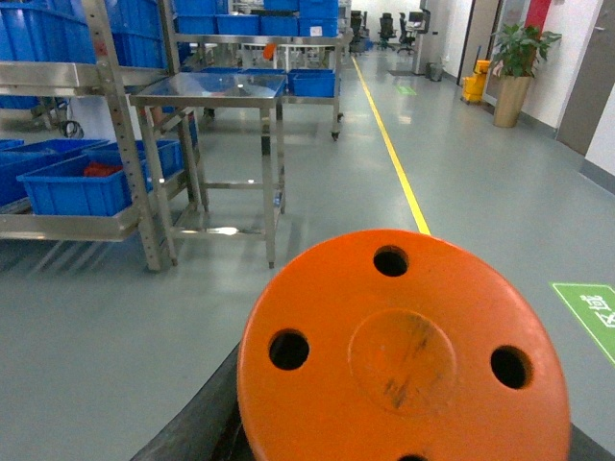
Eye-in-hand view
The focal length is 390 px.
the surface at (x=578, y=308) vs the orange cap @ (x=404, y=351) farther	the surface at (x=578, y=308)
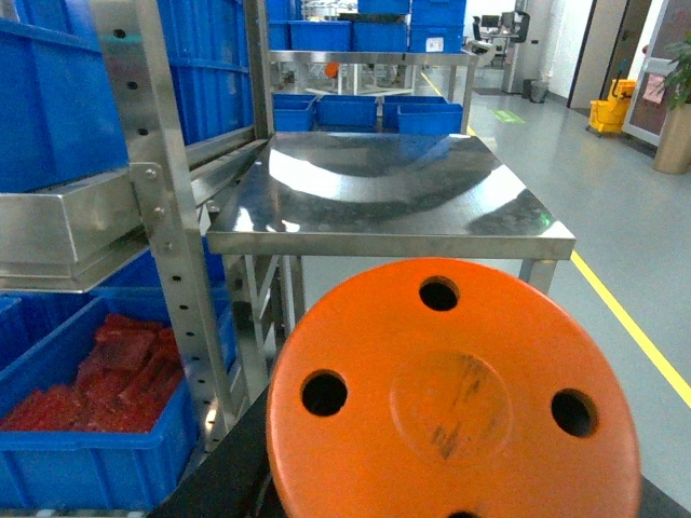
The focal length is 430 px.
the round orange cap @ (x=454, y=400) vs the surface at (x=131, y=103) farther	the surface at (x=131, y=103)
